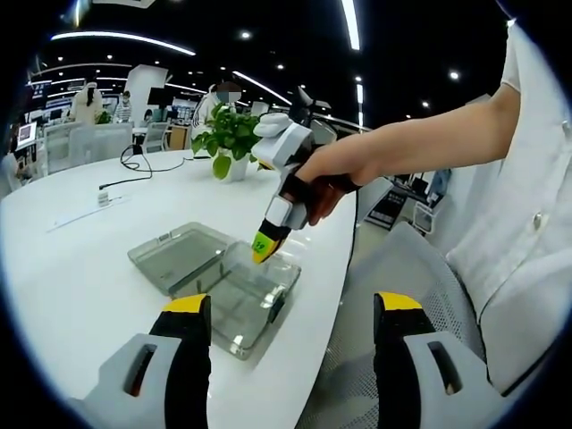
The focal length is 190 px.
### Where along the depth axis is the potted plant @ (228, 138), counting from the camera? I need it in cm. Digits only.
63.0

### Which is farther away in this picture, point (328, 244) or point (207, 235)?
point (328, 244)

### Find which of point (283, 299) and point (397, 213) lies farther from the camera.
point (397, 213)

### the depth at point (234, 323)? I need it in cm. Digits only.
21.0

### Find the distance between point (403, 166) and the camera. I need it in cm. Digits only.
19.3

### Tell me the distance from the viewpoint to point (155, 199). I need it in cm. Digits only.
43.5

